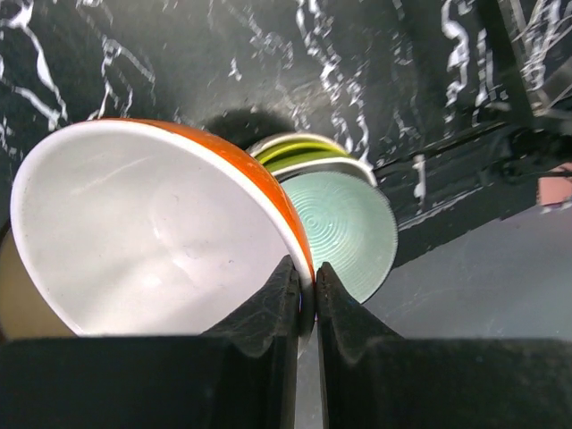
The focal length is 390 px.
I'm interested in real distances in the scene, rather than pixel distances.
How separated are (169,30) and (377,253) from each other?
0.732 ft

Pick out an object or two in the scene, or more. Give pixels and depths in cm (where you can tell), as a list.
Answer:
- beige bowl (4,290)
- pale green bowl (346,224): 26.3 cm

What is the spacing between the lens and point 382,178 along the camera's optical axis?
1.335ft

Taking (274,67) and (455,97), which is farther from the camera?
(455,97)

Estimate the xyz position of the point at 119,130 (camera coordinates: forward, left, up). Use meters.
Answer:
(0.115, 0.048, 0.024)

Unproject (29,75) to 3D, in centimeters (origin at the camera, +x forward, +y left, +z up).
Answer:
(27.6, 17.5, 9.5)

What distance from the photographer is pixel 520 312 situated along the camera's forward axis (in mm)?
583

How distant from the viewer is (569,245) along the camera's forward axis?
561 millimetres

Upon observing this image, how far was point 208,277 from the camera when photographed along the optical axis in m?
0.178

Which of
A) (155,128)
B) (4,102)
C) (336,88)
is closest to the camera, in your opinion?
(155,128)

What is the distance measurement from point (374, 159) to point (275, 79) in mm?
131

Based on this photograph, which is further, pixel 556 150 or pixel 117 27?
pixel 556 150

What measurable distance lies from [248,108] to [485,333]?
50.0 cm

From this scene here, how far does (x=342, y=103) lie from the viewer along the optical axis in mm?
356

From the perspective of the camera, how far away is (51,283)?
158mm

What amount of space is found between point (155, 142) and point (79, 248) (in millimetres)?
60

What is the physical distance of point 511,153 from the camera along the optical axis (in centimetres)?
45.1

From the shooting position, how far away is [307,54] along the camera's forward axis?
0.330m
